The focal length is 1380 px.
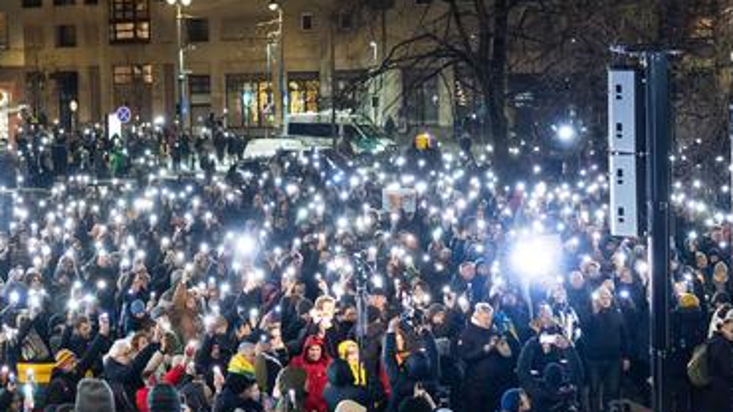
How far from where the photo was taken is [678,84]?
2420cm

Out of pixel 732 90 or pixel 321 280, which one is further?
pixel 732 90

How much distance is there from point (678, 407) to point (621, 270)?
107 inches

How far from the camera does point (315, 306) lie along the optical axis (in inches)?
531

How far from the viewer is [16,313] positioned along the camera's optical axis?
1417 centimetres

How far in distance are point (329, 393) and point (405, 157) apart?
25.1 m

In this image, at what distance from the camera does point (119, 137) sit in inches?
1746

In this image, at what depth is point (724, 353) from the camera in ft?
42.3

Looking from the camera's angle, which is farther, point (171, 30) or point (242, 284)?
point (171, 30)

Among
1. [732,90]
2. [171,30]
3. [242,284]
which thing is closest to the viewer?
[242,284]

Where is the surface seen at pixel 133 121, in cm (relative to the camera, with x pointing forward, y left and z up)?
(7212, 1226, 442)

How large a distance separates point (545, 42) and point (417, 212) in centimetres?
719

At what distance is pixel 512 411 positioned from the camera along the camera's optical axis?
10402 mm

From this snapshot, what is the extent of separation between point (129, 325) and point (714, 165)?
13208 mm

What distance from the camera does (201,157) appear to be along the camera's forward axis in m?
40.7

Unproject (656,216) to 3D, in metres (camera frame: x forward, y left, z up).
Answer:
(11.87, -2.43, -0.09)

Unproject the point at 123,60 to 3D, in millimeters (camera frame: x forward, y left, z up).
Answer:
(76673, 13622, 8166)

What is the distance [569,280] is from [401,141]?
105ft

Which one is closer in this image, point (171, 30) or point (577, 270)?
point (577, 270)

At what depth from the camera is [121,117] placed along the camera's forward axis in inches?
1654

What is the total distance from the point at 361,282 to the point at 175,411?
337 inches

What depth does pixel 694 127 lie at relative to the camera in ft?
78.0

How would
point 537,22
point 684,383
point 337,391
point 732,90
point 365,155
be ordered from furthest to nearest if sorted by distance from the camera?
point 365,155 > point 537,22 > point 732,90 > point 684,383 > point 337,391
